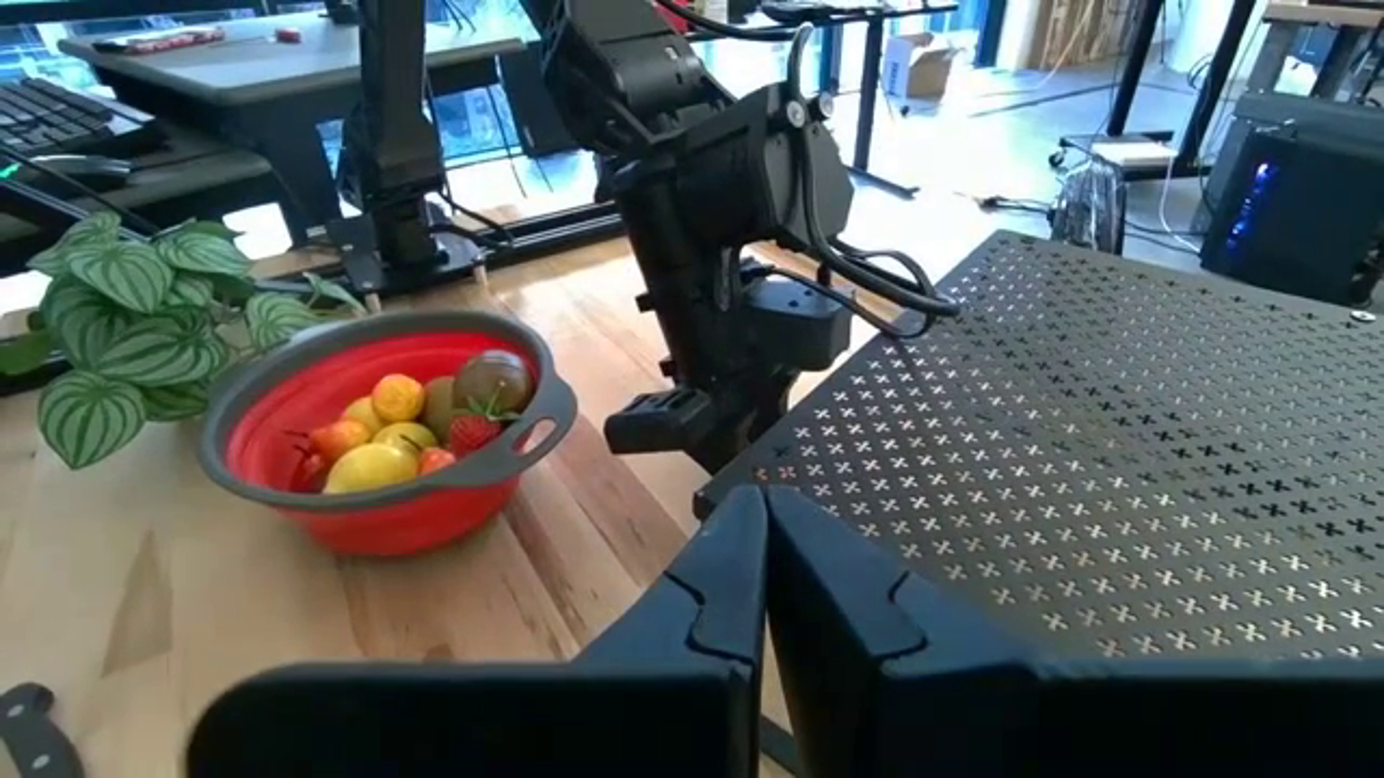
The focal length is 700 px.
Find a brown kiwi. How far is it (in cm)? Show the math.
Location: (491, 377)
Edges: (455, 382), (533, 382)
Apparent size = 533 - 455 = 78 px
Real size ~ 4.7 cm
Distance from the camera = focal length * real size / apparent size = 700 * 4.7 / 78 = 42.2 cm
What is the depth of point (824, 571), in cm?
7.5
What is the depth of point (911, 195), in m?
3.179
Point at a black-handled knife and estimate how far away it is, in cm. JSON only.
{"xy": [35, 735], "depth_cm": 32.2}
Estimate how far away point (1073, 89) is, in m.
4.694
